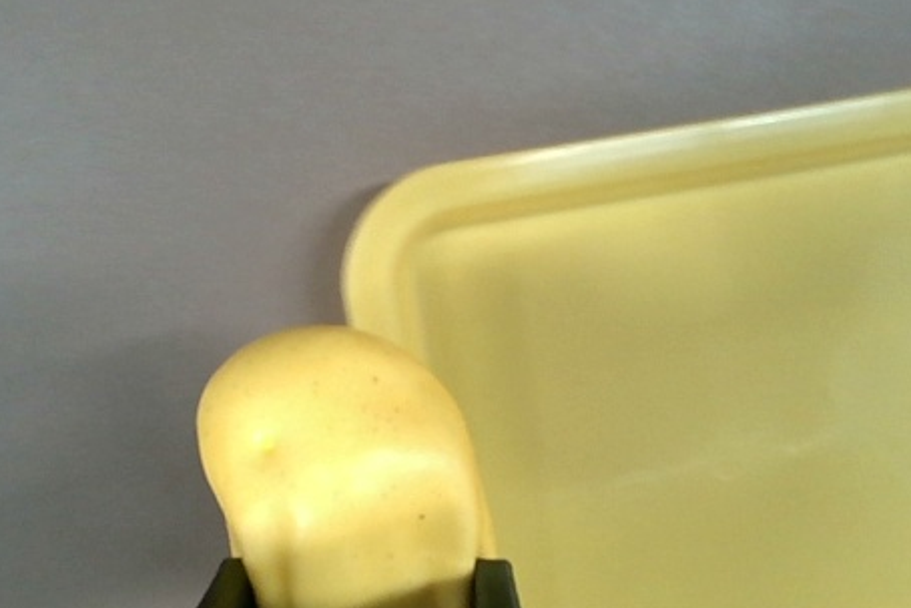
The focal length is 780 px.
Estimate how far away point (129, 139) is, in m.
0.255
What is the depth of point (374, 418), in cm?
15.8
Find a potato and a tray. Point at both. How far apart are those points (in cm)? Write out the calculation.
Potato: pixel (336, 444), depth ~ 15.4 cm
Tray: pixel (741, 352), depth ~ 29.8 cm
Difference across the image ~ 14.2 cm
Depth difference = 29.8 - 15.4 = 14.4 cm
Distance = sqrt(difference across the image**2 + depth difference**2) = sqrt(14.2**2 + 14.4**2) = 20.2 cm
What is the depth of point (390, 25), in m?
0.255
